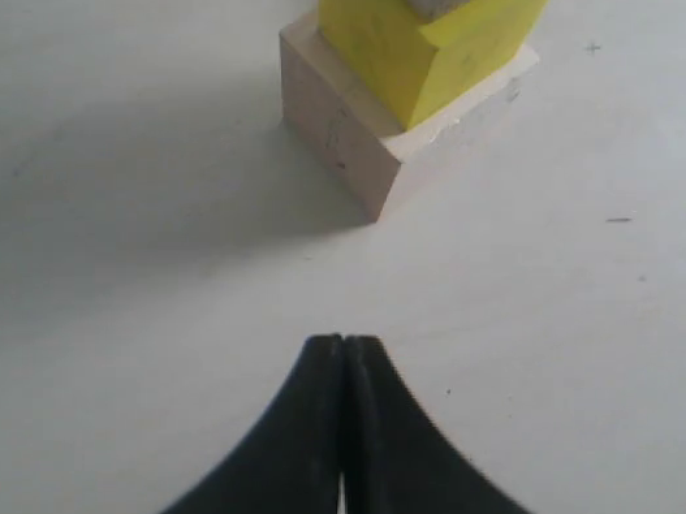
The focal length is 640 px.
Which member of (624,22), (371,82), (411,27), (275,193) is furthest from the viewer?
(624,22)

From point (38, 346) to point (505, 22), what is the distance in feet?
0.795

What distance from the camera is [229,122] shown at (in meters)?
0.334

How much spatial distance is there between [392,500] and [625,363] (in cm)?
27.9

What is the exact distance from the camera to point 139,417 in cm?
29.2

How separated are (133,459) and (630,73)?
327mm

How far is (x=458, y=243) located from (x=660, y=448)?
0.428 ft

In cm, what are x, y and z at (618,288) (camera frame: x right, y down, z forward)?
(13.8, 1.5, 32.5)

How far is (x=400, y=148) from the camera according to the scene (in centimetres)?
25.1

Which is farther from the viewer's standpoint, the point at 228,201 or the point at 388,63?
the point at 228,201

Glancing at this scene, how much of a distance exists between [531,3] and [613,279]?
0.538 feet

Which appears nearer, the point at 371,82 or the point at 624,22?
the point at 371,82

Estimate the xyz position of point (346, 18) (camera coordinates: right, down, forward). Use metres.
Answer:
(0.001, -0.088, 0.233)

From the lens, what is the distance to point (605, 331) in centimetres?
31.9

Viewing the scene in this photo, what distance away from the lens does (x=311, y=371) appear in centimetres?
10.1

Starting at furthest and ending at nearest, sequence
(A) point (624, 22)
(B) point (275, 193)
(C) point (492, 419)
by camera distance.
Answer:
1. (A) point (624, 22)
2. (B) point (275, 193)
3. (C) point (492, 419)

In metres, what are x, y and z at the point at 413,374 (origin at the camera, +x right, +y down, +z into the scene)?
(0.033, 0.055, 0.306)

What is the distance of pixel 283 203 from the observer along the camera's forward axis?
0.324 metres

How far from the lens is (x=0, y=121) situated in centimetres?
32.5

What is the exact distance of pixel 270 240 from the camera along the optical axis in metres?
0.318

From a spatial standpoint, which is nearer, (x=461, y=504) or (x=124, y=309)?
(x=461, y=504)

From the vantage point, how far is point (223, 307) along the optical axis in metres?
0.308

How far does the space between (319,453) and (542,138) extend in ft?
0.988
